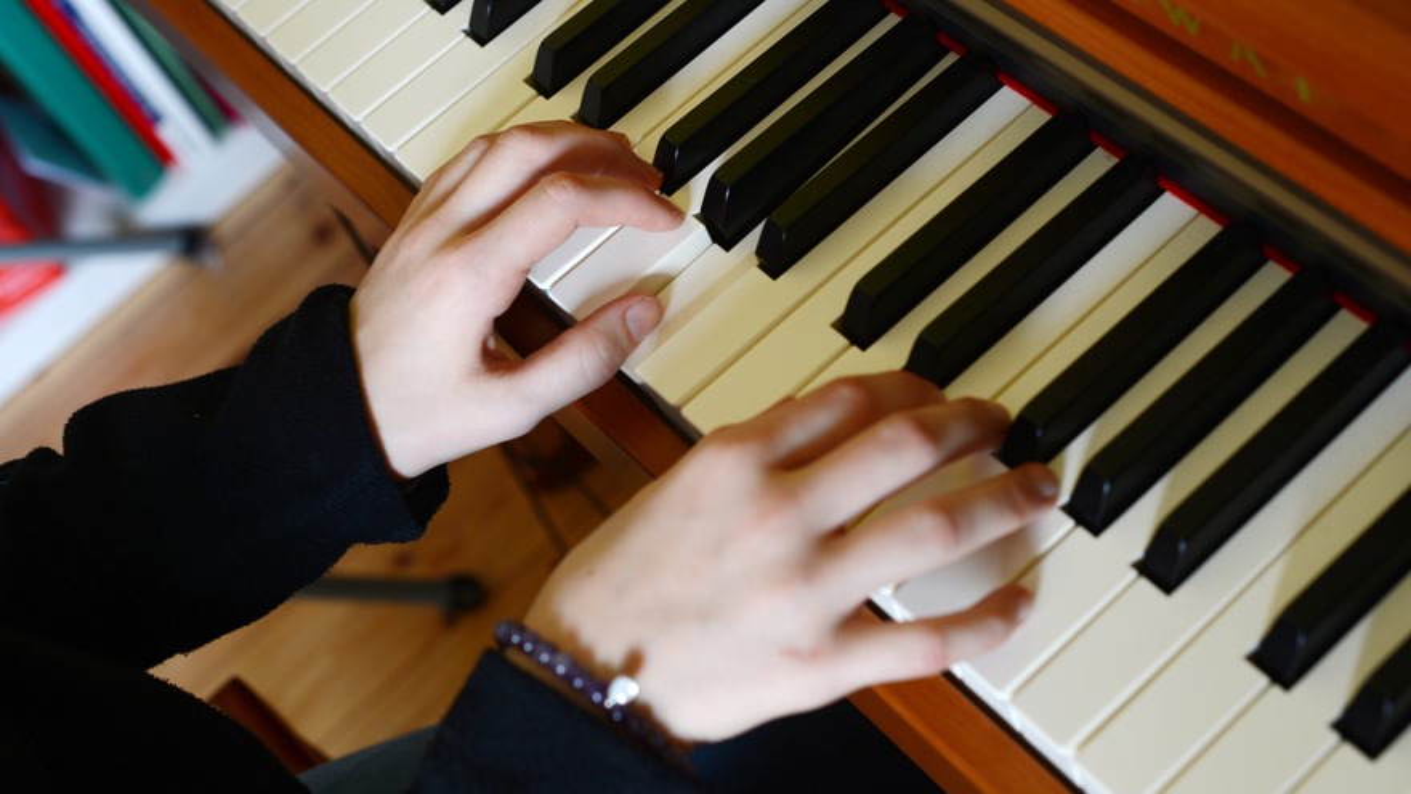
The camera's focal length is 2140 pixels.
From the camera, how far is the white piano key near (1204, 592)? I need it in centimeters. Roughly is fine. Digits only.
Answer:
58
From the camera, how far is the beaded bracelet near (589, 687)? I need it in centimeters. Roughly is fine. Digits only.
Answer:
59
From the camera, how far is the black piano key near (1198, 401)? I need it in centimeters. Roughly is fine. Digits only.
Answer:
59
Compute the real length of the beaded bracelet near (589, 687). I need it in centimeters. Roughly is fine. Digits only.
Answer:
6
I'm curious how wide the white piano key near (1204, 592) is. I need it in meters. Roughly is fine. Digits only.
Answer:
0.03
